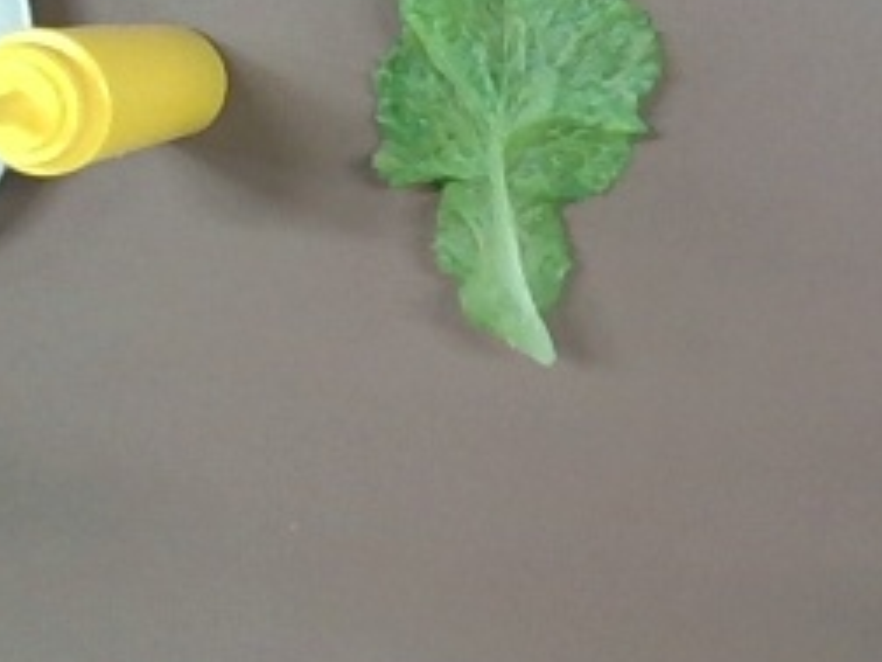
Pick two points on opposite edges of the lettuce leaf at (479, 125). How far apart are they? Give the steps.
Actual size ≈ 10.7 cm
Edges: (377, 83), (613, 181)
Size in the image = √((613 − 377)² + (181 − 83)²) = 256 px
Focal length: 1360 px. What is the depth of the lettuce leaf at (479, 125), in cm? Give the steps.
Distance = focal length × actual size / size in the image = 1360 × 10.7 / 256 = 56.8 cm
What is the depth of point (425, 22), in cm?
55.4
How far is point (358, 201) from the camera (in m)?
0.585
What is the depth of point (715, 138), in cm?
57.6
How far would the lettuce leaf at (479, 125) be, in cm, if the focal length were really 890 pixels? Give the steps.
Distance = focal length × actual size / size in the image = 890 × 10.7 / 256 = 37.2 cm
